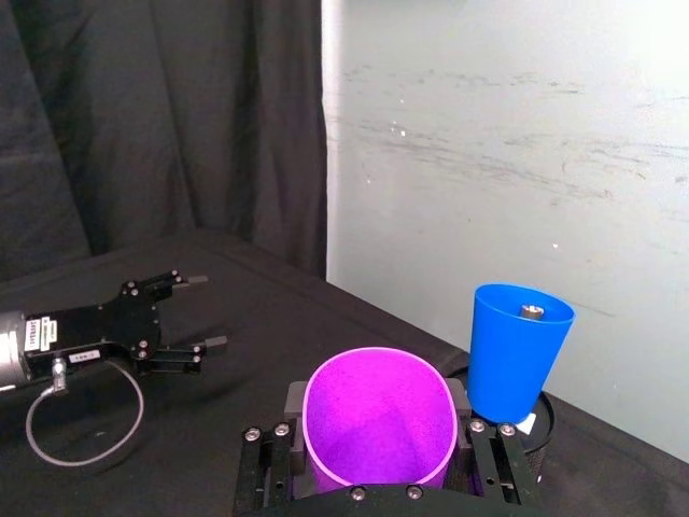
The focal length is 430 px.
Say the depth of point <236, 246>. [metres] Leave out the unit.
0.790
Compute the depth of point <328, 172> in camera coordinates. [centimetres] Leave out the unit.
98.6
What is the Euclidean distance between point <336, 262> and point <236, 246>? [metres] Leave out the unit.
0.343
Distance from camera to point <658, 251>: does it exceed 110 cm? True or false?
false
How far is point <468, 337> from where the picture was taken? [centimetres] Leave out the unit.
86.9
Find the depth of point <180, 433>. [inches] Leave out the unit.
15.9
